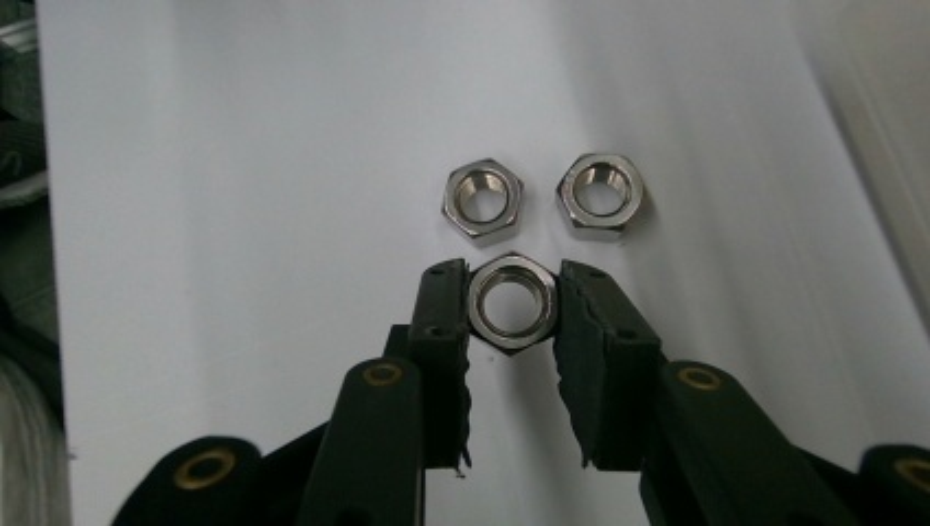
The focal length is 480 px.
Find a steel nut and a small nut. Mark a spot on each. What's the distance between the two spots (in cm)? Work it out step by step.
Steel nut: at (512, 268), depth ≈ 10.6 cm
Small nut: at (483, 176), depth ≈ 13.5 cm
Difference across the image ≈ 2.6 cm
Depth difference = 13.5 - 10.6 = 2.9 cm
Distance = sqrt(difference across the image^2 + depth difference^2) = sqrt(2.6^2 + 2.9^2) = 3.9 cm
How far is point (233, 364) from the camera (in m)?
0.142
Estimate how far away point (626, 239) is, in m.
0.132
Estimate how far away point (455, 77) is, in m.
0.151
